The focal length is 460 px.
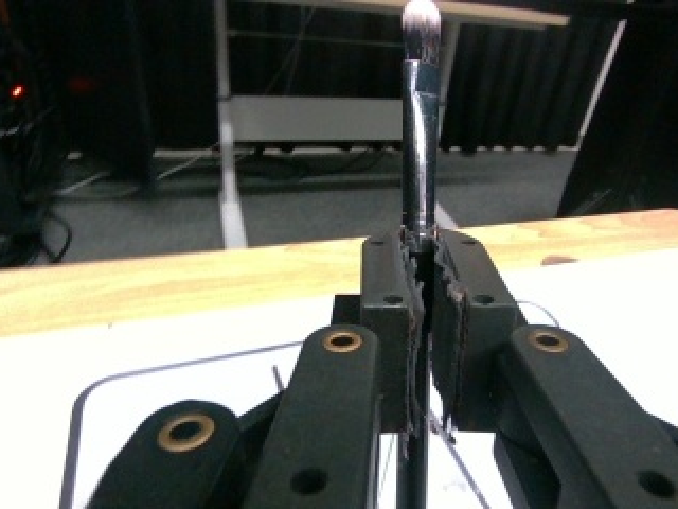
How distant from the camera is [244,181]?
1.779 m

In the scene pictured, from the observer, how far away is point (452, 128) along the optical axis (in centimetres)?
213.7

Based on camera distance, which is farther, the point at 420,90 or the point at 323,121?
the point at 323,121

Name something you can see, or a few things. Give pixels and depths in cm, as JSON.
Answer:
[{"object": "upright makeup brush", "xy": [418, 128], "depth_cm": 10.9}]

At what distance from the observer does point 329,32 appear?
1.608m

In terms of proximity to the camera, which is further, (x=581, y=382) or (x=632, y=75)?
(x=632, y=75)

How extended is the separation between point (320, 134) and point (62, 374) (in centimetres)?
141.9

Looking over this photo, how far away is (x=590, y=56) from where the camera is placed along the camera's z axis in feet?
6.915

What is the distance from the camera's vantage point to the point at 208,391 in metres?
0.231

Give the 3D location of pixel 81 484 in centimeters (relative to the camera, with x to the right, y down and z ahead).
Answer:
(-10.2, 9.1, 18.9)

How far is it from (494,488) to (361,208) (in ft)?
4.922

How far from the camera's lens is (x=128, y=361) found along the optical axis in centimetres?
24.3

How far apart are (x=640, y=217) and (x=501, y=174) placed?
1634 millimetres

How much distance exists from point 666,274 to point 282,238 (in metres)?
1.205

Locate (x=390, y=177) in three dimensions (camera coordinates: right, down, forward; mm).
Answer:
(220, -324, 1922)

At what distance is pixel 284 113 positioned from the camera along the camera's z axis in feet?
4.956

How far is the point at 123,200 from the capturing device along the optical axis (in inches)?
64.19

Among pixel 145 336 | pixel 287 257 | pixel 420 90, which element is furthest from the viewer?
pixel 287 257
